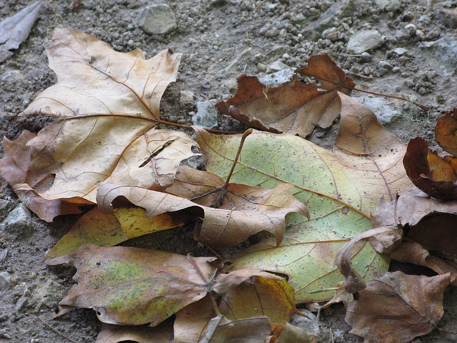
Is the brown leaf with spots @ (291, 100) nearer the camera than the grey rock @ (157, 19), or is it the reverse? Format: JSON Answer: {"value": "brown leaf with spots"}
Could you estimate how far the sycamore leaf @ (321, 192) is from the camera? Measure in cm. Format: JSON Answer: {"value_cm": 43.0}
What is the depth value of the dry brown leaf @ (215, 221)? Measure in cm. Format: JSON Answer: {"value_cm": 40.3}
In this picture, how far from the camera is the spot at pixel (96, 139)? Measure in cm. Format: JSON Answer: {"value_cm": 47.4}
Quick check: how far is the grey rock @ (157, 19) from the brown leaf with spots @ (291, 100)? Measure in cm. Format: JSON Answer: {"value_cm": 15.6}
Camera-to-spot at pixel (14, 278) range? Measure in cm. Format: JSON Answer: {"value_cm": 41.9}
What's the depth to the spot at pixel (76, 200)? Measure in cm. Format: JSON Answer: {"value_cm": 43.5}
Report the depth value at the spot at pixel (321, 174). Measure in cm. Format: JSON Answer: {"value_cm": 43.6}
